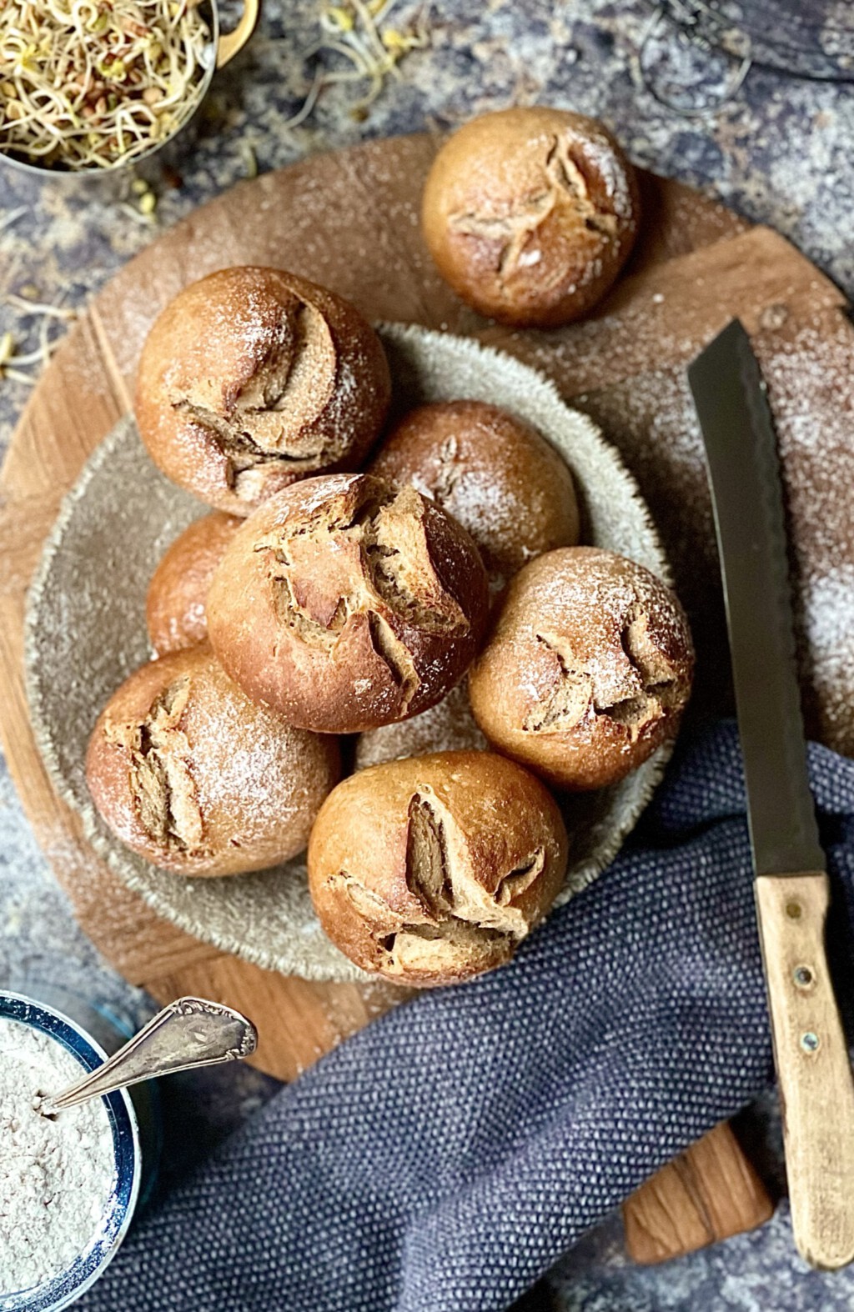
Given the beige textured bowl at (116, 640) and the rye bread roll at (349, 603), the farther one from the lens is the beige textured bowl.
Given pixel (6, 503) and pixel (433, 659), the farther one from the lens is pixel (6, 503).
In this image, the depth of the metal spoon at (164, 1049) is roughly 65.7 cm.
The distance from the beige textured bowl at (116, 640) to the serrated knife blade at (758, 603) is 23.9 cm.
The z-distance from the camera to the serrated knife blade at (758, 603) is 70.5 cm.
Pixel (120, 519) is at a depth of 70.8 cm.
The distance of the metal spoon at (164, 1049) from the rye bread roll at (349, 603) is about 17.6 cm.
